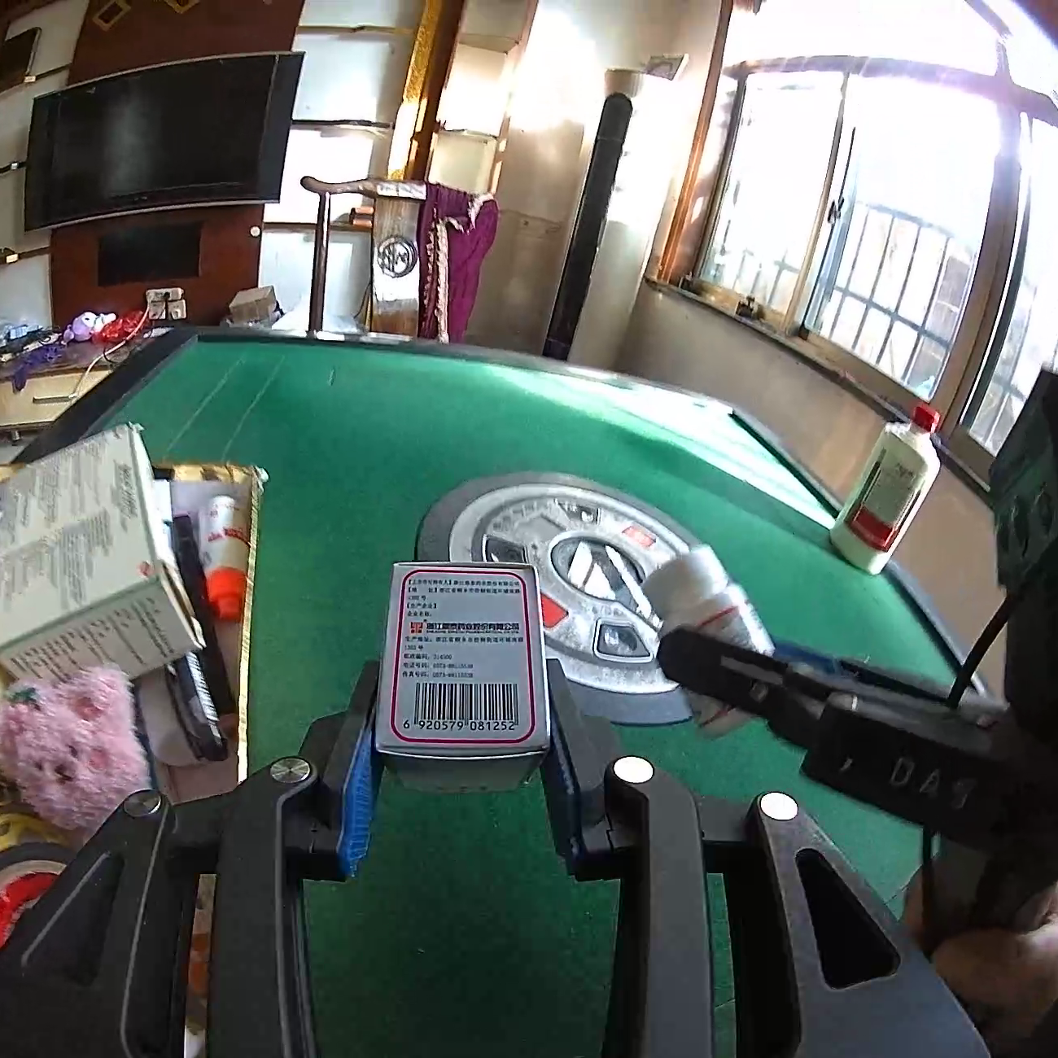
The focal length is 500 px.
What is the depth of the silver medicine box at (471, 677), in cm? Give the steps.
Real size: about 3.2 cm
Opposite edges: (380, 676), (544, 678)
Size in pixels = sqrt((544 - 380)^2 + (678 - 676)^2) = 164 px
Depth = focal length * real size / size in pixels = 500 * 3.2 / 164 = 9.8 cm
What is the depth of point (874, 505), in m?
0.372
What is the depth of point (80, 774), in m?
0.103
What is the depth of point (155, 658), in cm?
14.4
